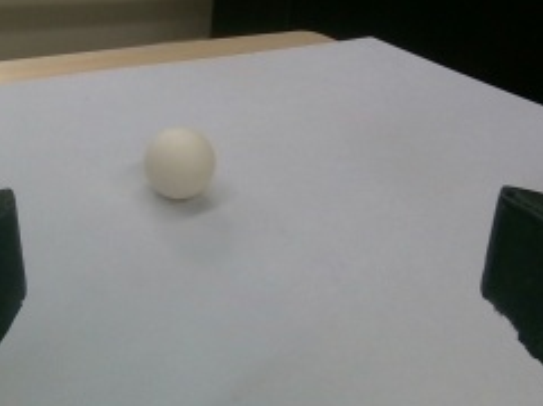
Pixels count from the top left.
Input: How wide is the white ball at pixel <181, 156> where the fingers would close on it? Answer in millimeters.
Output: About 38mm.
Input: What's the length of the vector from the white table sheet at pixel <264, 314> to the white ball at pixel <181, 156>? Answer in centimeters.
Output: About 9.2cm.
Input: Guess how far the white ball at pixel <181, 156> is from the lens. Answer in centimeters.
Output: About 25.9cm.
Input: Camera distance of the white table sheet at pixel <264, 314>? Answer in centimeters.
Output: About 21.7cm.
